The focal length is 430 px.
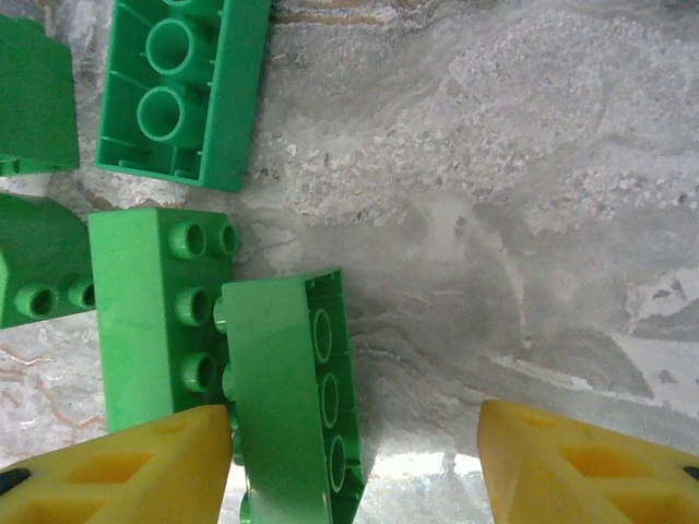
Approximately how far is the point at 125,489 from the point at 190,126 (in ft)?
0.264

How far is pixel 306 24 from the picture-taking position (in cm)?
11.6

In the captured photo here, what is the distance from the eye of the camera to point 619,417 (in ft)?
0.341

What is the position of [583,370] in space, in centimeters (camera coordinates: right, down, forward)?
(5.8, 2.7, 10.5)

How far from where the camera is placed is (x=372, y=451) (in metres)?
0.119

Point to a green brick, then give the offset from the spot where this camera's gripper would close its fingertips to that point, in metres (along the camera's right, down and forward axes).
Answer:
(289,393), offset (-0.014, -0.008, -0.003)

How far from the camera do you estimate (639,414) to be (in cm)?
10.3

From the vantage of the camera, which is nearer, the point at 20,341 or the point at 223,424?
the point at 223,424

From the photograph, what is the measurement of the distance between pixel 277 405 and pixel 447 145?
7.5 centimetres

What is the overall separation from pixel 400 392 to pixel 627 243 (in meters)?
0.068

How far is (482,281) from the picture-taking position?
11.0 cm

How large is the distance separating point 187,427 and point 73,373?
0.293 ft

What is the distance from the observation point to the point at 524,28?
104 millimetres

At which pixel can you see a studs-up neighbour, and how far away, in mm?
(158, 317), 96 mm

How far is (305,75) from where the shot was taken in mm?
117

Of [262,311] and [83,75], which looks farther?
[83,75]

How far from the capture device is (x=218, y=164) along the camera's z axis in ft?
0.346

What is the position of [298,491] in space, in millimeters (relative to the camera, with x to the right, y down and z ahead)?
(-11, 50, 92)

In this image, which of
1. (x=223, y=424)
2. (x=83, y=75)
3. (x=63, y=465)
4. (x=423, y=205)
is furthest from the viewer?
(x=83, y=75)
